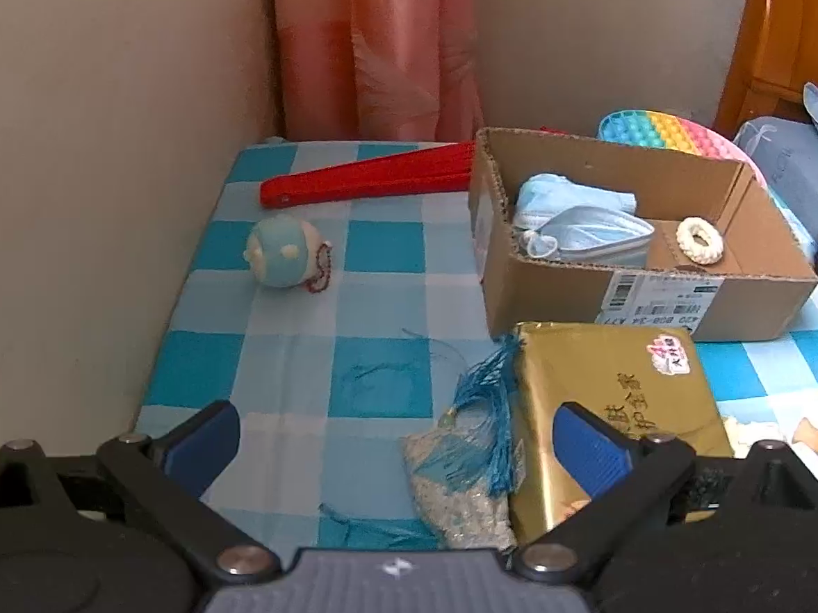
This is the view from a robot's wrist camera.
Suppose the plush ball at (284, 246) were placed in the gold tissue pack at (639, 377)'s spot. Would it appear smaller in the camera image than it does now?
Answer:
no
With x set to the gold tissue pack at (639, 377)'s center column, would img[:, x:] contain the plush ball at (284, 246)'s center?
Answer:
no
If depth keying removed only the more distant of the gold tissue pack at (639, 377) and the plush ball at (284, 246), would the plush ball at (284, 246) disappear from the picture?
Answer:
yes
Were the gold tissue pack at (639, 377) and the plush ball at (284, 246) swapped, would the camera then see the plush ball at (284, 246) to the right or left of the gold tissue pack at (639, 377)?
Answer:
right
